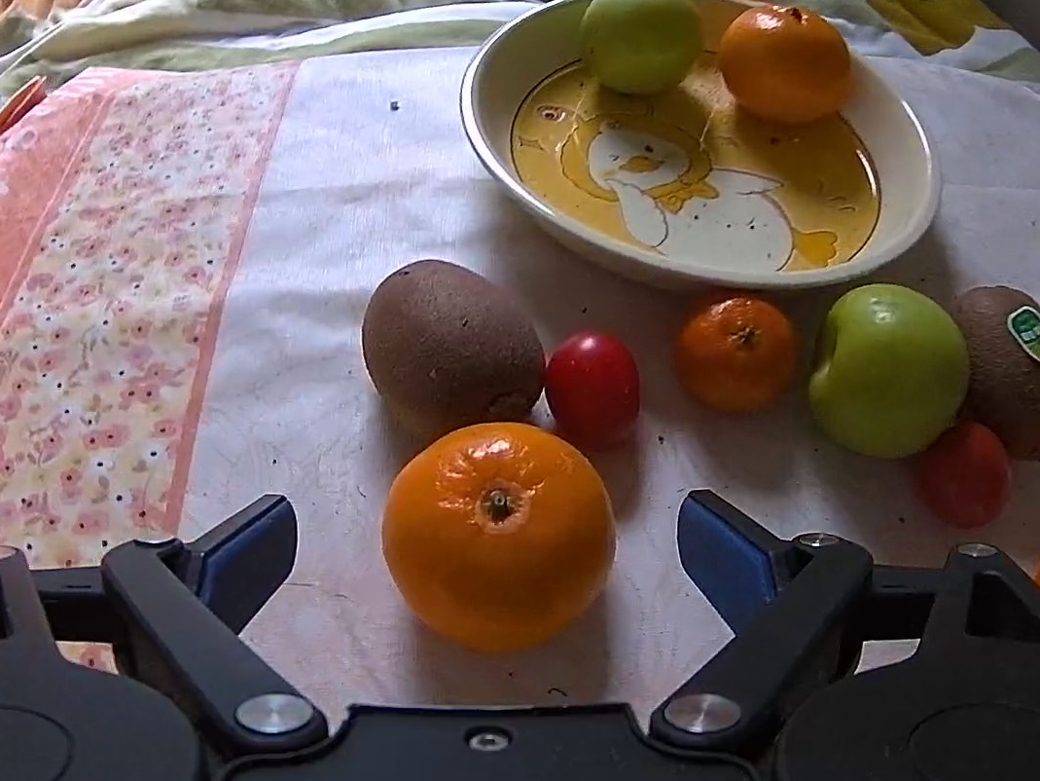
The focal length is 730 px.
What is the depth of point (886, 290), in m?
0.202
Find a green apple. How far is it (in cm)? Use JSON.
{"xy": [891, 360], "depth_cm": 19.0}
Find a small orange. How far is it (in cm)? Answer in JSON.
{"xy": [735, 355], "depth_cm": 20.9}
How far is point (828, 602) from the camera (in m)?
0.080
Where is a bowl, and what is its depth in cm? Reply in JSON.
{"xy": [675, 189], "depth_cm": 28.4}
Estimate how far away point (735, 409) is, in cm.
21.7
